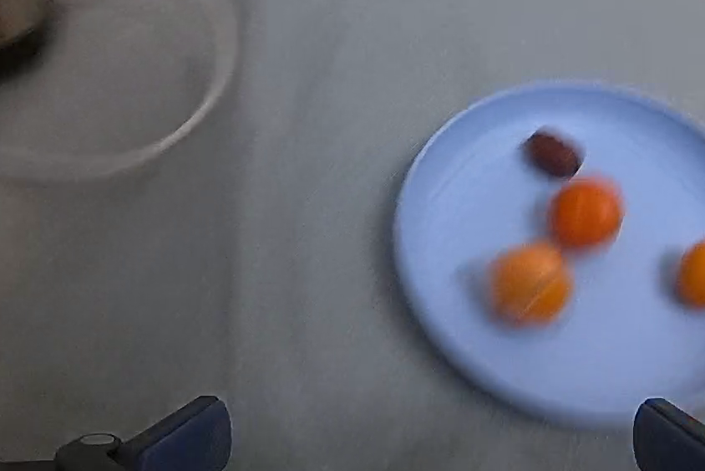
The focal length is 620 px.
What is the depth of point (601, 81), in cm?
38.8
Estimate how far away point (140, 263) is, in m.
0.219
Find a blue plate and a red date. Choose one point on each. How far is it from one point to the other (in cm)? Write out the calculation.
Blue plate: at (455, 331), depth ~ 28.7 cm
Red date: at (553, 153), depth ~ 33.5 cm
Difference across the image ~ 10.6 cm
Depth difference = 33.5 - 28.7 = 4.8 cm
Total distance = sqrt(difference across the image**2 + depth difference**2) = sqrt(10.6**2 + 4.8**2) = 11.6 cm
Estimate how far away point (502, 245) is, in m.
0.316
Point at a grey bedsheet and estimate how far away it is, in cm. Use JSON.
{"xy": [288, 213], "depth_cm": 33.3}
